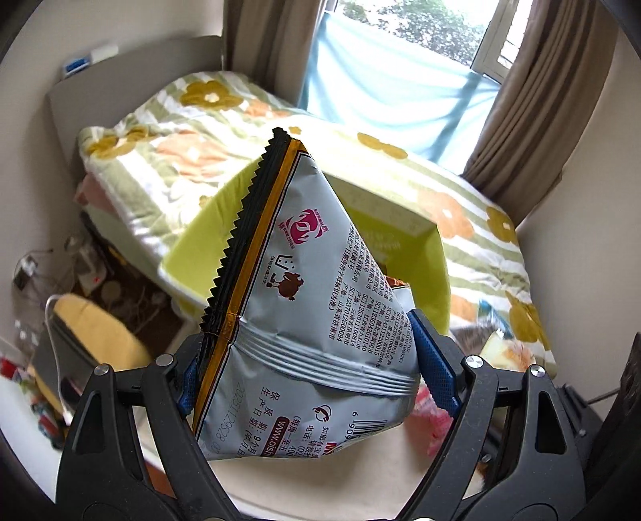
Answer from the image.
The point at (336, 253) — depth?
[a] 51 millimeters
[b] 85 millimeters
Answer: b
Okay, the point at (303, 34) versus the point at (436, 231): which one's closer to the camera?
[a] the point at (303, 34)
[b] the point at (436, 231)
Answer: b
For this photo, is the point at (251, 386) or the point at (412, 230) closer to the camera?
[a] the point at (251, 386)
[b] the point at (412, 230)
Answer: a
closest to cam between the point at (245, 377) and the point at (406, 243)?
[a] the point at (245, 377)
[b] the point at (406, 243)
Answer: a
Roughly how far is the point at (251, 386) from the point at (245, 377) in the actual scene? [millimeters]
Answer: 4 millimeters
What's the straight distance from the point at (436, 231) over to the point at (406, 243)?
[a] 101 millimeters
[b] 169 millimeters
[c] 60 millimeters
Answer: c
